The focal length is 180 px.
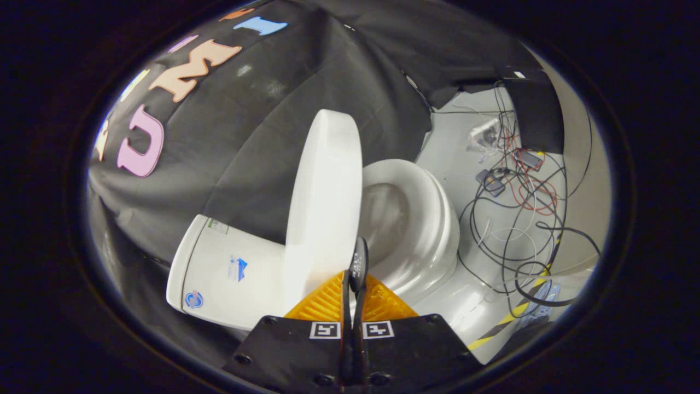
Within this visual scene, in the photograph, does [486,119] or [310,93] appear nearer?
[310,93]

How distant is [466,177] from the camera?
627 mm

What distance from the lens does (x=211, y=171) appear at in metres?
0.497

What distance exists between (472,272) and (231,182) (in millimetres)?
908

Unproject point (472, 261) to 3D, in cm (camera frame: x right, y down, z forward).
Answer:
(37.7, 21.1, 45.5)

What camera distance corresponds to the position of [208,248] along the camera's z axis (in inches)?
13.11

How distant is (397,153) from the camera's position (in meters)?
0.852

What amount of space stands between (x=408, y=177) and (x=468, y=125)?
0.801 m

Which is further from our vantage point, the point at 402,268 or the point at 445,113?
the point at 445,113

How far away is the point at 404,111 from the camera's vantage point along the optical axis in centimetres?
79.7

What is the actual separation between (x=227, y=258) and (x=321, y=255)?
1.316 feet

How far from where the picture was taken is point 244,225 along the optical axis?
62.9 centimetres

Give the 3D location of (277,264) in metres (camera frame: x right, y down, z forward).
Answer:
(-0.227, 0.204, 0.466)

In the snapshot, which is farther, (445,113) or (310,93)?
(445,113)

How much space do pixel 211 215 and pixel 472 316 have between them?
1.000 metres

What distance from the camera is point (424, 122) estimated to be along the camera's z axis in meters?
0.881

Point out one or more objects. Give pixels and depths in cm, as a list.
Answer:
- tank (229, 267): 34.4 cm

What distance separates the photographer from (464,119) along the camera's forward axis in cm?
76.7
